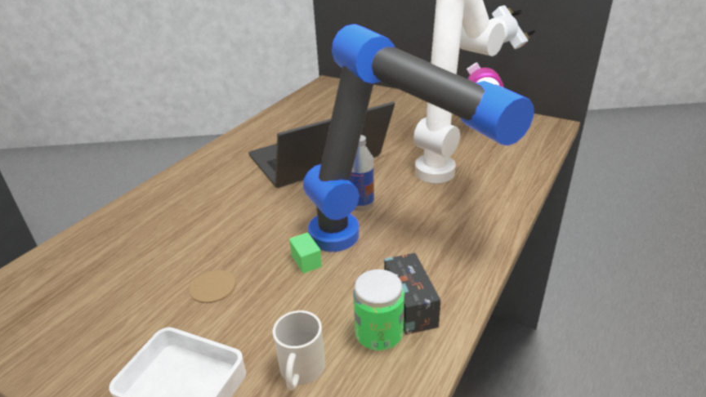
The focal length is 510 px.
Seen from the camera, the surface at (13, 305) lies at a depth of 998 millimeters.
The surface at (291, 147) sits 1201 millimeters from the camera.
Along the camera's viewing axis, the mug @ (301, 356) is 783 millimeters out.
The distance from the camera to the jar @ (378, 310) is 813 millimeters.
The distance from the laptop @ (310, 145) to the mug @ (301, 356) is 581 millimeters.
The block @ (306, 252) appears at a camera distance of 1019 millimeters.
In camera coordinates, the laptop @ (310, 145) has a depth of 1233 millimeters.
